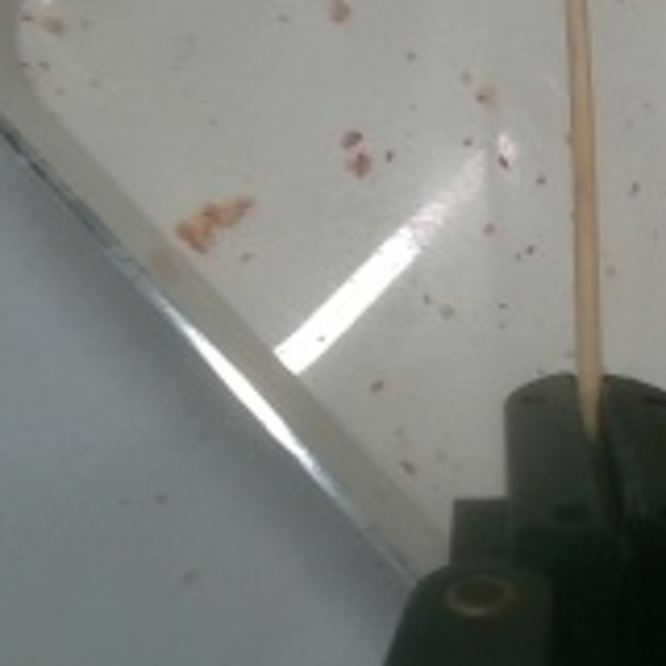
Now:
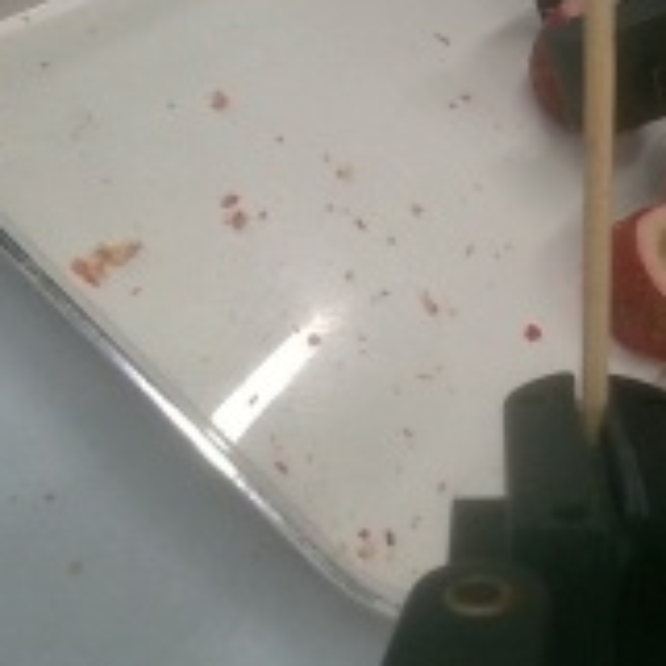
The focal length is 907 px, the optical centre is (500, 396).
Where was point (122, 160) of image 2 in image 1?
[230, 94]
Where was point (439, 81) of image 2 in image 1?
out of view
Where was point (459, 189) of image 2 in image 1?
[625, 109]
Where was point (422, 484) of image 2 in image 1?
hidden
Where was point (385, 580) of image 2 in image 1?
hidden
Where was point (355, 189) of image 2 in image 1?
[499, 116]
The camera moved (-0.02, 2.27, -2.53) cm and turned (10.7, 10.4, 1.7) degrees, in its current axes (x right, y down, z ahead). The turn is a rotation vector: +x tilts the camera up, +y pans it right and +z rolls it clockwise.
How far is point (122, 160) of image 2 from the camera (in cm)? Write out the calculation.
Match in image 1: (230, 94)
Lens distortion: small
Without the rotation = (230, 94) rotated by (-10.7, -10.4, -1.7) degrees = (48, 269)
Shift in y = 269 - 160 = 109 px
Pixels from centre = 269 - 396 = -127 px
Depth = (focal length * move down - pixels from centre * move ahead) / shift = (907 * 2.27 - (-127) * (-2.53)) / 109 = (2058.89 - 321.31) / 109 = 1737.58 / 109 = 15.9 cm
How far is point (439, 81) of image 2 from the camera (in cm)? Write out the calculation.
Match in image 1: out of view, so can't triangulate
Depth: about 19.2 cm
